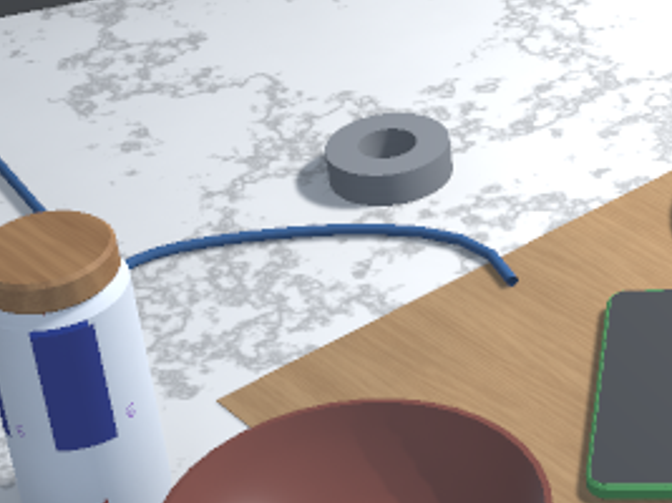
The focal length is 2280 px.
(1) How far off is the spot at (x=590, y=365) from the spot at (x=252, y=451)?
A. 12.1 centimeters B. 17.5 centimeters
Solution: B. 17.5 centimeters
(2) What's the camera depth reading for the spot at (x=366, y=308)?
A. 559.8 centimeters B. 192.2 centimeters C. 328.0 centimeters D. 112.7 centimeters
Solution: D. 112.7 centimeters
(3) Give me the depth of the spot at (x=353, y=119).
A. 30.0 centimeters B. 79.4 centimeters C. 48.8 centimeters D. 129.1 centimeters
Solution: D. 129.1 centimeters
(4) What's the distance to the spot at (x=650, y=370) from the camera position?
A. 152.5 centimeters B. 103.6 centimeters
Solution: B. 103.6 centimeters
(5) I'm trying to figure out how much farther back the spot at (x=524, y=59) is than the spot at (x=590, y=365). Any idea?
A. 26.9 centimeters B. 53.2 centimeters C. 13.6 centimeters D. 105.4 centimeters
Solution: A. 26.9 centimeters
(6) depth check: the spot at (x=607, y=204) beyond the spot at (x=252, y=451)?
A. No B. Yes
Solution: B. Yes
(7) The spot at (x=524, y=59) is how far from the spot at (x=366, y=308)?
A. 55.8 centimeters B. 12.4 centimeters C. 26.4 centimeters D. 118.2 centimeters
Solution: C. 26.4 centimeters
